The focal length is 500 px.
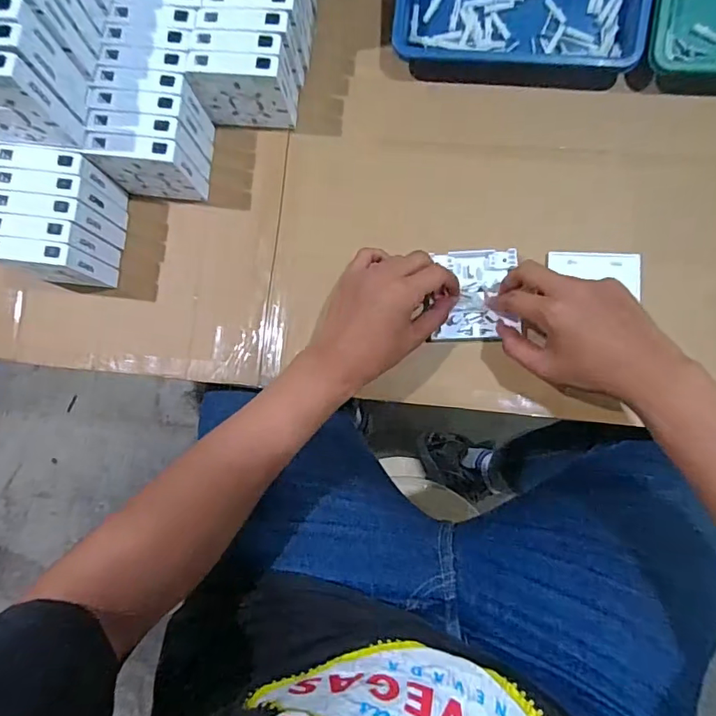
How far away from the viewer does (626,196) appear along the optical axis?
1.588 feet

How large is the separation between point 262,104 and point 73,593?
0.447m

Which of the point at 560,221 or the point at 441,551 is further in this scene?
the point at 560,221

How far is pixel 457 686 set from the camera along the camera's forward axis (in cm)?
31.8

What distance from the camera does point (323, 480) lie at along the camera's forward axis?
18.39 inches

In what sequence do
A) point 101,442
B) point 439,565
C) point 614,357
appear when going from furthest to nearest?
point 101,442 → point 439,565 → point 614,357

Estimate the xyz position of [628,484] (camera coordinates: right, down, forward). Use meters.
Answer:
(0.278, 0.130, 0.511)

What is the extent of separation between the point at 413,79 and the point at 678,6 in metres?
0.262

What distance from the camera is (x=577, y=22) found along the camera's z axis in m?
0.495

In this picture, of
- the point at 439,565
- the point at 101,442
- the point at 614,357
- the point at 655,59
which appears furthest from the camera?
the point at 101,442

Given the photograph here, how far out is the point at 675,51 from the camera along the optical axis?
48.4 centimetres

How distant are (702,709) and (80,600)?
1477mm

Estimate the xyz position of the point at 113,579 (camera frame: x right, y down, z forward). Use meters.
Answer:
(-0.168, 0.152, 0.341)

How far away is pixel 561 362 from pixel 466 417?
2.537ft

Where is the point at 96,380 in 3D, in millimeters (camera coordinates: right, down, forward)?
(-676, 58, 1280)

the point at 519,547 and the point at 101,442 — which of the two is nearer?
the point at 519,547

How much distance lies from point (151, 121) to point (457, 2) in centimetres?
32.7

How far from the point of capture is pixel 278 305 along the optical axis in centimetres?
51.1

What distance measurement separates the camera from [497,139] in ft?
1.685

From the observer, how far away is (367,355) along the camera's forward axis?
1.371ft

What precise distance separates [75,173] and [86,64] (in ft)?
0.318

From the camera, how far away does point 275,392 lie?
0.417 metres

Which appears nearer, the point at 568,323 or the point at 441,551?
the point at 568,323
